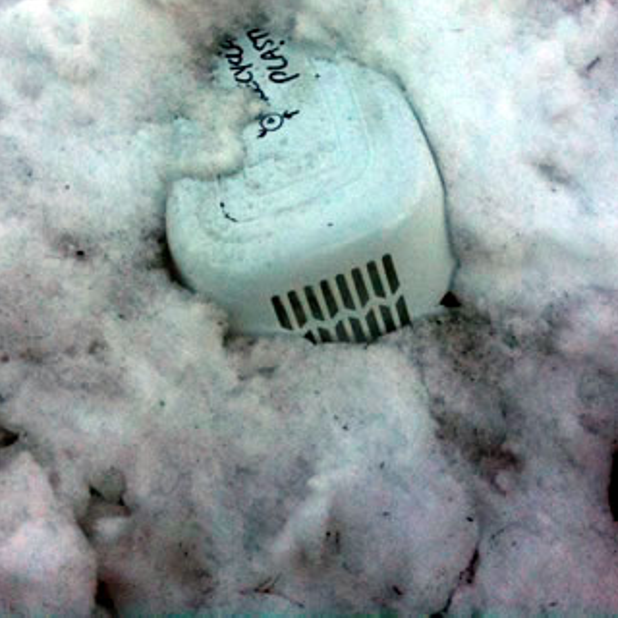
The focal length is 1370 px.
[request] What depth would a depth sensor at the camera report for pixel (518,429)? Answer in metres.
[reply] Approx. 1.31m.
[request] What's the straight distance from the white plastic container at (317,203) over to pixel (333,313)? Answer in metres.
[reply] Approx. 0.11m.
[request] Looking at this photo, what's the depth of the white plastic container at (317,203)? Answer in metres.
[reply] Approx. 1.29m.
[request] How far are pixel (107,381) and the ventilation grille at (346,306) from each other? Answer in metres.
[reply] Approx. 0.24m.
[request] What's the spatial distance between pixel (151,340) and pixel (518,429)? Answer in metres.
[reply] Approx. 0.36m.
[request] In this picture, how far from the camera is the ventilation grille at (346,306)? Answer in metres.
[reply] Approx. 1.32m.
